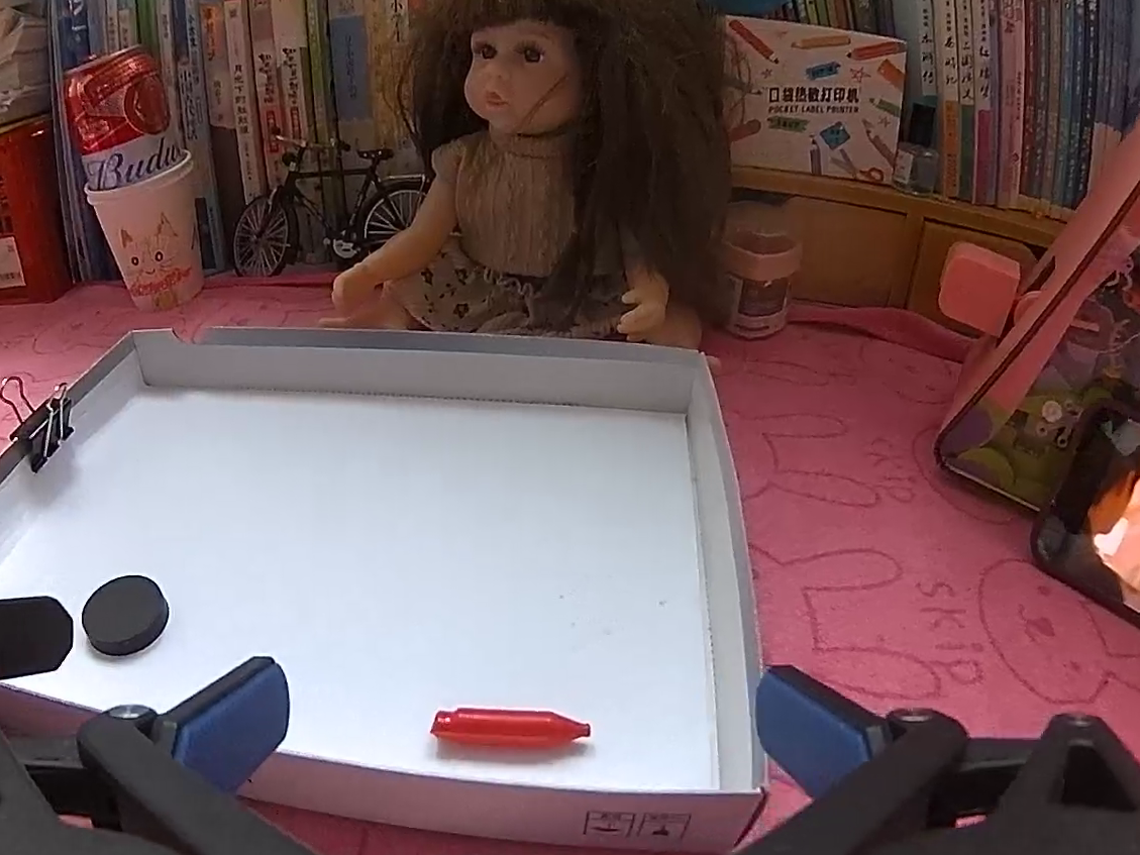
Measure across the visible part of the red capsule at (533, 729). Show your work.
True size ≈ 4.6 cm
Endpoints: (432, 725), (590, 732)
Size in pixels = √((590 - 432)² + (732 - 725)²) = 158 px
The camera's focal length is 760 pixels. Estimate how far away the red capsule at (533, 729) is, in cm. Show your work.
Depth = focal length · true size / size in pixels = 760 · 4.6 / 158 = 22.1 cm
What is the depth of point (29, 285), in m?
0.499
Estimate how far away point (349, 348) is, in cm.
36.0
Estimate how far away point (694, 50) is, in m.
0.332
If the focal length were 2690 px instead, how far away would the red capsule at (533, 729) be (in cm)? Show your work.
Depth = focal length · true size / size in pixels = 2690 · 4.6 / 158 = 78.3 cm
